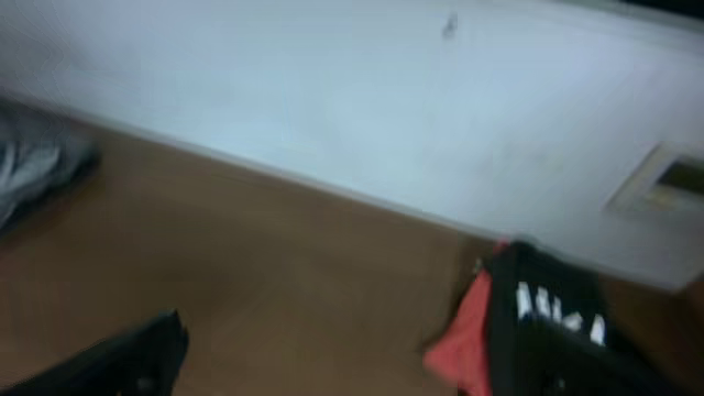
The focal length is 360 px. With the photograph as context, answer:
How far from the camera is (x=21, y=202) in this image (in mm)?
526

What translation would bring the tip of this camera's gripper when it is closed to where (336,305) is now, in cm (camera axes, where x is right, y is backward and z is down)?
(-1.8, -41.6, 12.1)

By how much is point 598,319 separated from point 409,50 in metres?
0.490

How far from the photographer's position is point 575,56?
1.558 feet

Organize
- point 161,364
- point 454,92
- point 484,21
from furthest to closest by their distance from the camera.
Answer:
1. point 454,92
2. point 484,21
3. point 161,364

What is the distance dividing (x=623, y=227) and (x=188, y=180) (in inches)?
30.56

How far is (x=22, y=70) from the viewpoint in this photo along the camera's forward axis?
717 mm

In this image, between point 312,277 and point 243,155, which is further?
point 243,155

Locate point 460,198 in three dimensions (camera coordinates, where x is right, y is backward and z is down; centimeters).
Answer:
(20.3, -65.0, 0.4)

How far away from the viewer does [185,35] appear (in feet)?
1.942

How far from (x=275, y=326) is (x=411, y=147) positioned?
357 millimetres

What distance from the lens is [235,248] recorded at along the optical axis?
1.838 feet

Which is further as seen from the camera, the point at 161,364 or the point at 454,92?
the point at 454,92

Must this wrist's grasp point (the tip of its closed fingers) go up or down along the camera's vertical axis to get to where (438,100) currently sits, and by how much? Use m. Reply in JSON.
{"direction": "up", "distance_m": 0.184}

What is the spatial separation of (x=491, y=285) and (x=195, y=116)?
601mm

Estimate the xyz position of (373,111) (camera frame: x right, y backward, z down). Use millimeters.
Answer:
(41, -591, -141)

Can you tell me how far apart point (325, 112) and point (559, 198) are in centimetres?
42.6

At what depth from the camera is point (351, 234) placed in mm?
630

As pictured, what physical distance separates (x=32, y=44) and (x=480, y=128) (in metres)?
0.837

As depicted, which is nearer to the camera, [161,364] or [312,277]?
[161,364]

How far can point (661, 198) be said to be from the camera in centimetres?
55.4

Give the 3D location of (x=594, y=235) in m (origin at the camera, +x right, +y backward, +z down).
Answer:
(0.438, -0.630, 0.070)

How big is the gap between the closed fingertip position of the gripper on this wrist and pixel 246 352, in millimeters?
396

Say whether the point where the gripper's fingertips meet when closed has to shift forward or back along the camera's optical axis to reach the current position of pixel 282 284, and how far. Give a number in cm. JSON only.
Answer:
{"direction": "forward", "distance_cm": 42.9}

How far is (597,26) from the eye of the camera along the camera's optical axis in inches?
17.70

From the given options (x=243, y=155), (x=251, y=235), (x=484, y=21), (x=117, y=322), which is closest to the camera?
(x=117, y=322)

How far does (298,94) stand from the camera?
23.81 inches
